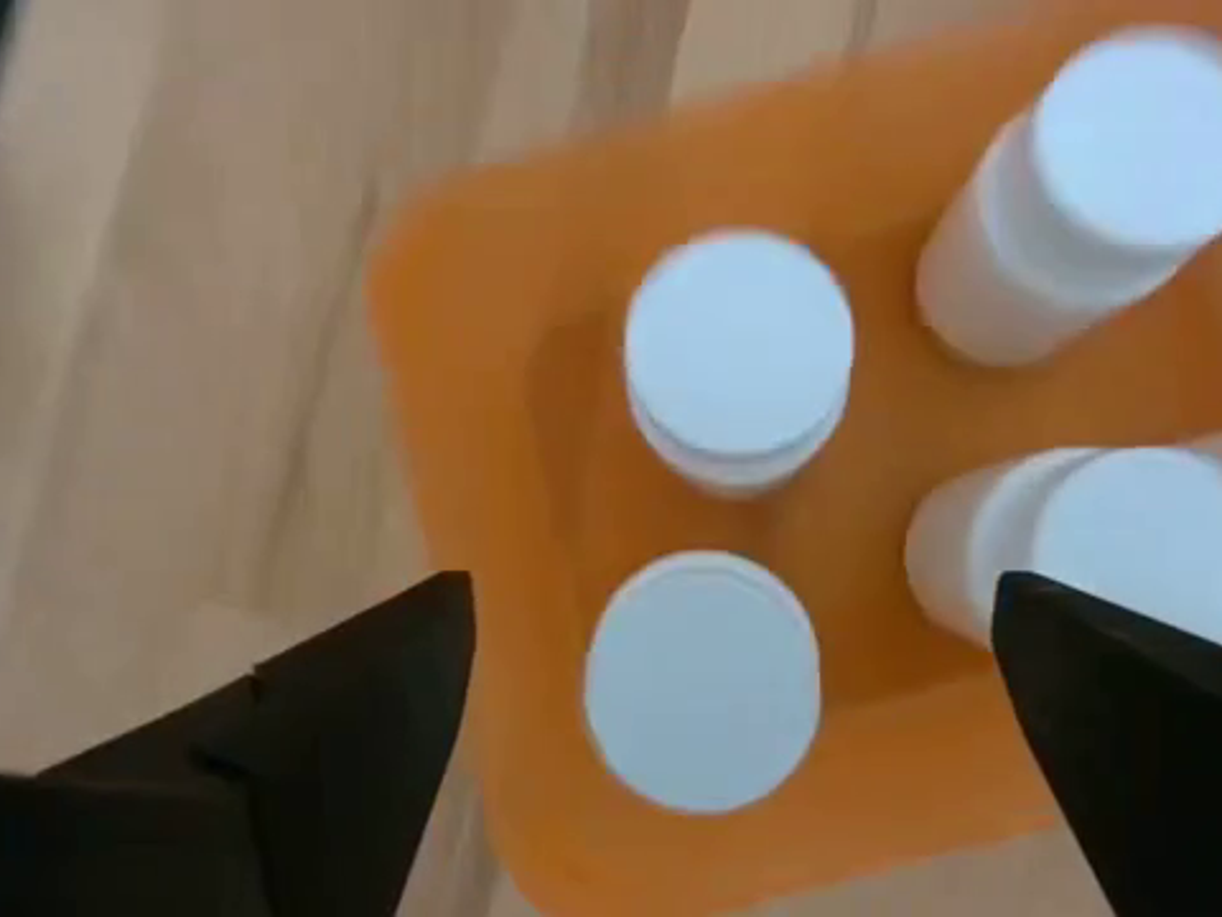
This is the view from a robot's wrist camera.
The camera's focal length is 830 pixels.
- What is the distance between the camera and the pill bottles in inches? No need to be exact. Tell me briefly.
- 5 inches.
- Could a parallel gripper set to 0.71 inches close around one of the pill bottles?
- no
